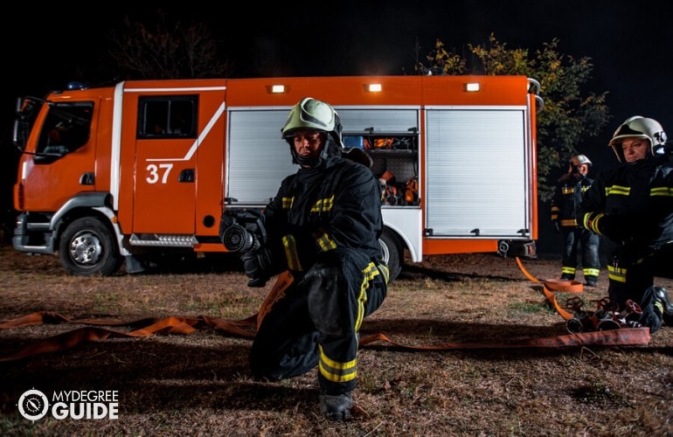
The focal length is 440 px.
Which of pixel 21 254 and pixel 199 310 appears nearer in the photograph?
pixel 199 310

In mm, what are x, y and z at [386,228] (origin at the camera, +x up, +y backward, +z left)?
(-135, -5996, -677)

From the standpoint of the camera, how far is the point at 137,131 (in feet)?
20.9

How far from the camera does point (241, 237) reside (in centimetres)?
214

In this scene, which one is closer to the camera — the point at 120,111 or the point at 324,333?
the point at 324,333

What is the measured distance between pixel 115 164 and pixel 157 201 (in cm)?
82

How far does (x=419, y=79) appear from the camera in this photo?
20.1 ft

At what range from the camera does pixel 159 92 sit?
636cm

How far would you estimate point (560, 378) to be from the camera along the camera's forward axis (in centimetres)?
254

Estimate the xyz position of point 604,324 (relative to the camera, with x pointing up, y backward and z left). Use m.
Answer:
(-0.76, -3.17, -1.91)

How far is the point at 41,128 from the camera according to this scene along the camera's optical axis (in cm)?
655

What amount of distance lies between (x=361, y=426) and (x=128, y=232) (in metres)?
5.44

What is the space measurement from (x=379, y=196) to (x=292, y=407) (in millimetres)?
1137

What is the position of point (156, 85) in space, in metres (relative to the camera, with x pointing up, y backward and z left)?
(1.91, -6.38, 2.59)

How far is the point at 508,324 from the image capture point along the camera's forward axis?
12.7 feet

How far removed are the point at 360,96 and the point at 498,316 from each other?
3448mm

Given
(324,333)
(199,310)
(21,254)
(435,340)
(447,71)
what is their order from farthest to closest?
(447,71), (21,254), (199,310), (435,340), (324,333)

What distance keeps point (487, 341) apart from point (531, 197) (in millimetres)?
3267

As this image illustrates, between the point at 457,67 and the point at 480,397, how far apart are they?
12.3 meters

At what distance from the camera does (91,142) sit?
6461mm

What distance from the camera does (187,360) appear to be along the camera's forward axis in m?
2.83

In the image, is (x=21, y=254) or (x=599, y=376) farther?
(x=21, y=254)

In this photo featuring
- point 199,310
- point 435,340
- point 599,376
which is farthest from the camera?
point 199,310
